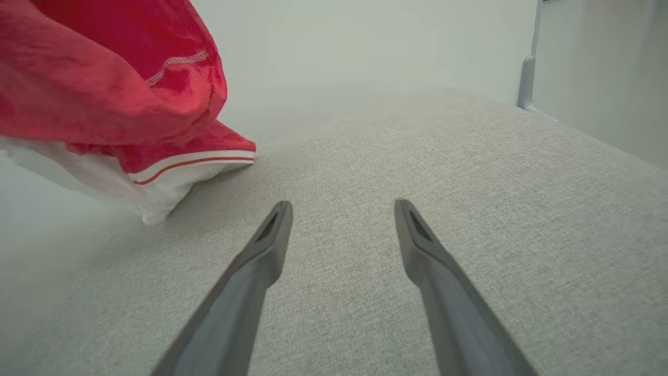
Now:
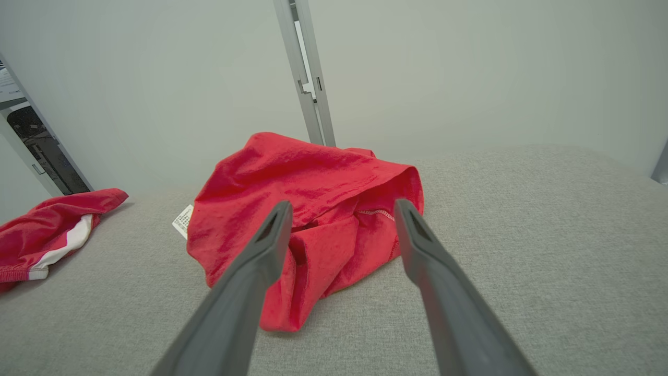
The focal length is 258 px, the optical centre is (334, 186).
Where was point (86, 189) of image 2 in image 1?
out of view
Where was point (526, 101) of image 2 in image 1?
[395, 56]
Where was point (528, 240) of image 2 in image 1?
[385, 187]
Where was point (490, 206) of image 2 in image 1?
[354, 162]
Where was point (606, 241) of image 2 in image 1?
[455, 168]
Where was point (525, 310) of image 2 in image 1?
[380, 261]
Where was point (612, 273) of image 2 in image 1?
[460, 197]
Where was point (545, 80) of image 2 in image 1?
[406, 33]
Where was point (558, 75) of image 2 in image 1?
[416, 26]
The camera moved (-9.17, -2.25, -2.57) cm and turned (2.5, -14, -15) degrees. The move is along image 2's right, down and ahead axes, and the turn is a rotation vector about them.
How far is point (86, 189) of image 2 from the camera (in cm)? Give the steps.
In image 1: out of view, so can't triangulate
Depth by eye ~ 103.5 cm
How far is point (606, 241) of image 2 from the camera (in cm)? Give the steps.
In image 1: (455, 168)
Lens distortion: too large to triangulate
Depth by eye ~ 24.1 cm
